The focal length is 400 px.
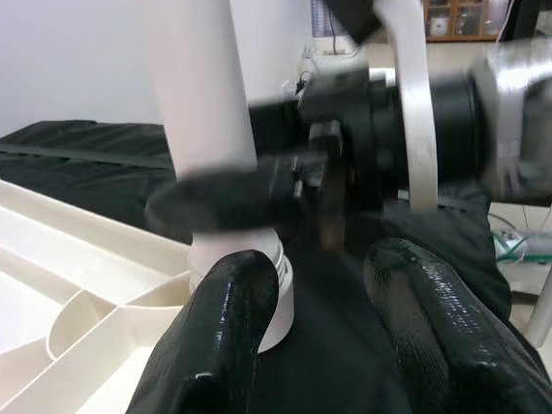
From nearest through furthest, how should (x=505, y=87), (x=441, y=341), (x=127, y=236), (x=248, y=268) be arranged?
1. (x=441, y=341)
2. (x=248, y=268)
3. (x=505, y=87)
4. (x=127, y=236)

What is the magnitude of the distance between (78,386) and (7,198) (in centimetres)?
23.3

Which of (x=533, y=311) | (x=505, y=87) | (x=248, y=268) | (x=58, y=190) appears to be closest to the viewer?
(x=248, y=268)

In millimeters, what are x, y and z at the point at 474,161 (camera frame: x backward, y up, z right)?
(-142, 17, 73)

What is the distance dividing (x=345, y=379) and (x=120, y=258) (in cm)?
17.7

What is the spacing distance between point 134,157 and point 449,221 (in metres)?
0.354

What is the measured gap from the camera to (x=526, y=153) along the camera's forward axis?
13.2 cm

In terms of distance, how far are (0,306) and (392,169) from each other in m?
0.261

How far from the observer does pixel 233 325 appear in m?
0.067

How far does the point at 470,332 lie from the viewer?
2.36 inches

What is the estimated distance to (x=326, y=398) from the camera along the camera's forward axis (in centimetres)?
17.9

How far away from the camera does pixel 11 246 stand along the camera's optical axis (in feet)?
1.017

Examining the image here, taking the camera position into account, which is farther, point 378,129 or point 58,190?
point 58,190

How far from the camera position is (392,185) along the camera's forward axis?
14.8 centimetres

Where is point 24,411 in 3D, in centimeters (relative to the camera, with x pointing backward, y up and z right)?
(-17.4, -9.0, -11.0)

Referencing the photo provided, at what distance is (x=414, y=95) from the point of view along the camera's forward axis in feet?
0.425

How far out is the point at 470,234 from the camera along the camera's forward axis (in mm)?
278

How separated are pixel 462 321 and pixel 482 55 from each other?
112mm

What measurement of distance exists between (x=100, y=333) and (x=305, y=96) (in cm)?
15.4

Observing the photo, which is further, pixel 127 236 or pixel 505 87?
pixel 127 236

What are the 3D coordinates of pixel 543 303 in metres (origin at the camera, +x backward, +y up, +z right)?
(-0.869, -0.219, 0.607)

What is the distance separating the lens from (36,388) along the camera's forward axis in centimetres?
17.7

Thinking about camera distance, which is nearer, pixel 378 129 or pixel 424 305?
pixel 424 305
